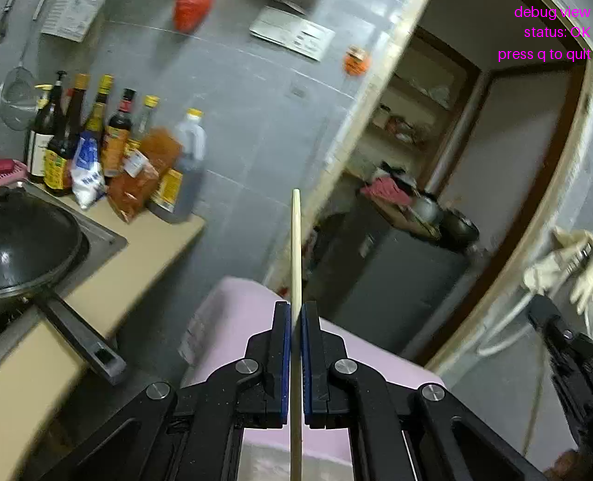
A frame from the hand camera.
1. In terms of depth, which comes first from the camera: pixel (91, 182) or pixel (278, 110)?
Pixel (91, 182).
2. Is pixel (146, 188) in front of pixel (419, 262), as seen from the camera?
Yes.
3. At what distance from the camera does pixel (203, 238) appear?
72.3 centimetres.
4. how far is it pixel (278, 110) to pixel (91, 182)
44.6 centimetres.
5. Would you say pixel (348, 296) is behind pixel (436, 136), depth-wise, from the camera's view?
No.
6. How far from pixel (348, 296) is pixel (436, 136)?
138.4 centimetres.
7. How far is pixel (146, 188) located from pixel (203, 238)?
23.2 centimetres.
